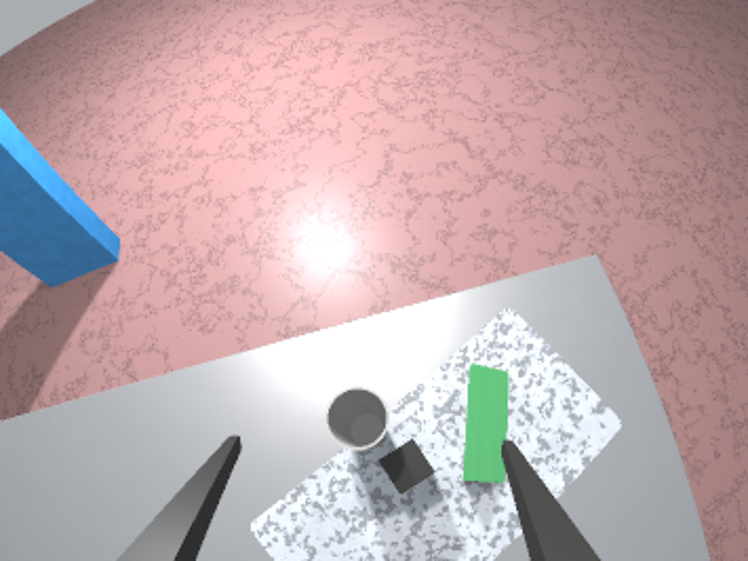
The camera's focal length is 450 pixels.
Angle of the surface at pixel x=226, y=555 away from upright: 90°
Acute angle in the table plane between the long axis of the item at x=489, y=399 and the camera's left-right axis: 84°
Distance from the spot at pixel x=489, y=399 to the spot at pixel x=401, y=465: 5.4 inches
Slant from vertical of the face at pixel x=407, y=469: 90°
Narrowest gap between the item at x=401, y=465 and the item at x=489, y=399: 1.4 inches
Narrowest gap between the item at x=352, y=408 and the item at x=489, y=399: 3.7 inches
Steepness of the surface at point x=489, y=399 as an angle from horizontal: 32°
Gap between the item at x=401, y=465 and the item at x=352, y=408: 0.6 inches
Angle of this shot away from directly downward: 27°
